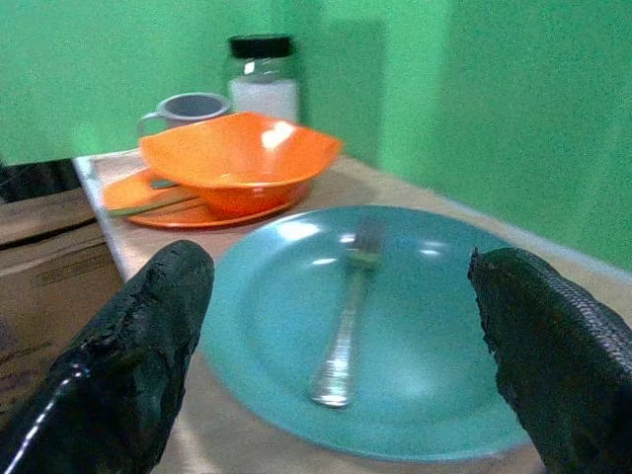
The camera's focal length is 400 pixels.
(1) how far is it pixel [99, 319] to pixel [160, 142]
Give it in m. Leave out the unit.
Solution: 0.352
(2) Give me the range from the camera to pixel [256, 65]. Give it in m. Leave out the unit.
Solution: 0.538
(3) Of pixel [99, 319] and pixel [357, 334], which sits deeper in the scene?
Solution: pixel [357, 334]
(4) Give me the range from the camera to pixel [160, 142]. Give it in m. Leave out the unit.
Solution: 0.382
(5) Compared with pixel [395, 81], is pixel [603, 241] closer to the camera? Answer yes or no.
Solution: Yes
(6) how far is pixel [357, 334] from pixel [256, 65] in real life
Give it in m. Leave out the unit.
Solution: 0.425
